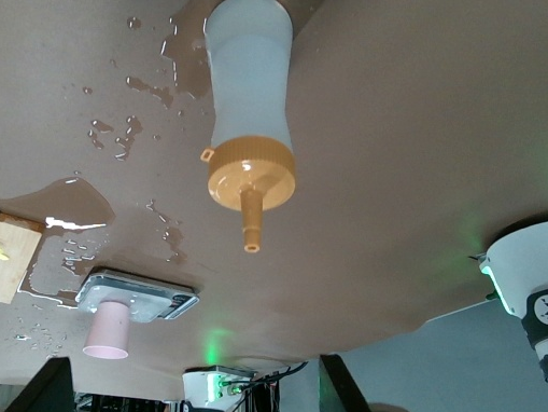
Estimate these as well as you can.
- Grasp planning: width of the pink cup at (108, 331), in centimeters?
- ~6.3 cm
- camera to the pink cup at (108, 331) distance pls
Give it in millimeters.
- ~697 mm
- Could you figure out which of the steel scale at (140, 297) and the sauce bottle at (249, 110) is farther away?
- The steel scale
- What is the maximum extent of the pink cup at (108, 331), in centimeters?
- ~9.8 cm
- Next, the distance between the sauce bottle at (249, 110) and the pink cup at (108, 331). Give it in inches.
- ~22.0 in
